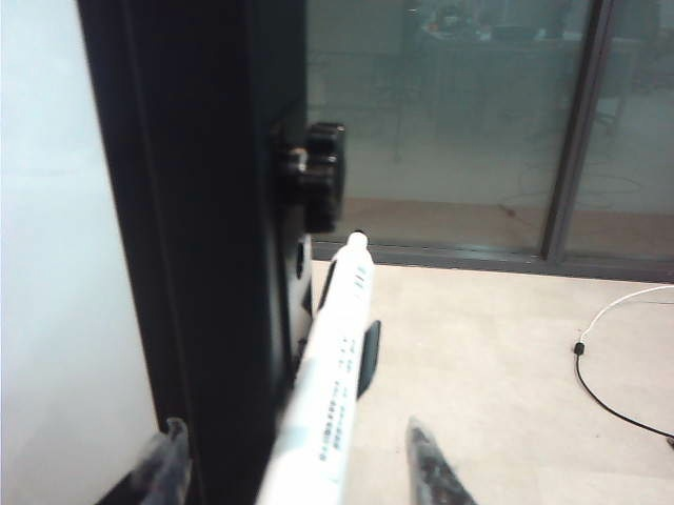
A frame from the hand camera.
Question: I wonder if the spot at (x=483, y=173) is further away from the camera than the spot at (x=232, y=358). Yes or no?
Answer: Yes.

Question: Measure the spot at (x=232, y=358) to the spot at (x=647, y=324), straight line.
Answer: 1965 mm.

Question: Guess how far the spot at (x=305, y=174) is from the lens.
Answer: 93 mm.

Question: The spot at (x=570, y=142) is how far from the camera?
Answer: 1740 mm.

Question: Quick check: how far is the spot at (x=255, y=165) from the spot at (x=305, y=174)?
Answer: 12 mm.

